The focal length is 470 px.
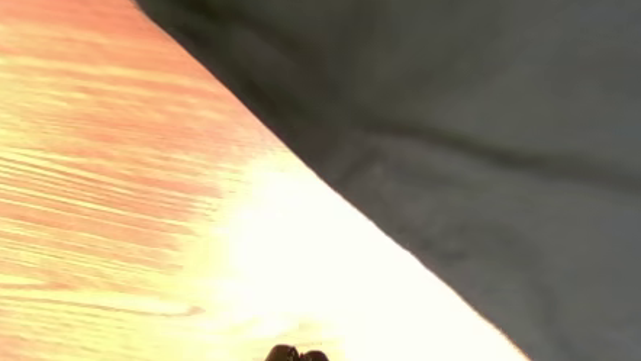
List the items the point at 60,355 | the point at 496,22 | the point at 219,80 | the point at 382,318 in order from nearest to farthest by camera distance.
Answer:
1. the point at 496,22
2. the point at 219,80
3. the point at 382,318
4. the point at 60,355

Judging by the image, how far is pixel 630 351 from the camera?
0.277 metres

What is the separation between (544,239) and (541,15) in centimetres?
11.2

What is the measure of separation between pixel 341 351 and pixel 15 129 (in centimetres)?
22.7

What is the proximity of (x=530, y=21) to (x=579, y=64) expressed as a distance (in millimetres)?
29

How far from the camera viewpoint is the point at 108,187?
0.246 meters

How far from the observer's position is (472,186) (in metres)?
0.230

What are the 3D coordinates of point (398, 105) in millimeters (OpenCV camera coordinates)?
(34, -33, 212)

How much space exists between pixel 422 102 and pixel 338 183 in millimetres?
56

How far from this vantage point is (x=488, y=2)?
18.8 centimetres

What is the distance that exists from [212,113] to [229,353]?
0.172 meters

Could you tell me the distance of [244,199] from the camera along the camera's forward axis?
244 mm

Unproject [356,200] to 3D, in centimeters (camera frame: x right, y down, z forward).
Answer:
(1.8, 1.0, 23.9)

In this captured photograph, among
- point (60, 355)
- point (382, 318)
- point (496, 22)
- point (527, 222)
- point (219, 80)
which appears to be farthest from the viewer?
point (60, 355)

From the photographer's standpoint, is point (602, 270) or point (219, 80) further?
point (602, 270)

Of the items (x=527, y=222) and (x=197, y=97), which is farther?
(x=527, y=222)

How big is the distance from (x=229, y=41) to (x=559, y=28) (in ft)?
0.436

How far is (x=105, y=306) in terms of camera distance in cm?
29.5

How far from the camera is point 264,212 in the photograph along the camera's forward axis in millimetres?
247

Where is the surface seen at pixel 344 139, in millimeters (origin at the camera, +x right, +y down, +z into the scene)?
(11, -19, 222)

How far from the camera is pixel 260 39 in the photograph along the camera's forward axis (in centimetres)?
20.1

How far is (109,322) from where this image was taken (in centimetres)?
30.4

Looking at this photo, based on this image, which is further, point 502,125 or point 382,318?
point 382,318
